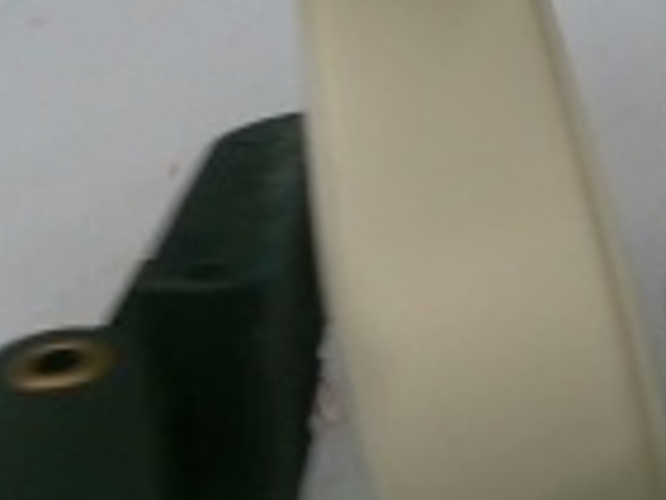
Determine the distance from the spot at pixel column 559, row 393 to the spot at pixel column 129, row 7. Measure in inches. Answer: 12.6 inches
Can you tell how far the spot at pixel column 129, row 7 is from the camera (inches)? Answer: 14.9 inches
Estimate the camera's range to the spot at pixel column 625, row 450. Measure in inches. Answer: 3.4 inches
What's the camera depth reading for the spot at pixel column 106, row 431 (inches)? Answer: 2.8 inches
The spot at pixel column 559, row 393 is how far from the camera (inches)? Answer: 3.4 inches
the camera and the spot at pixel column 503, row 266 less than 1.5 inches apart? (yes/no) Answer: no
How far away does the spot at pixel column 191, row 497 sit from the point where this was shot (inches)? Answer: 3.4 inches
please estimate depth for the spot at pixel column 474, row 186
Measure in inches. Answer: 3.7 inches
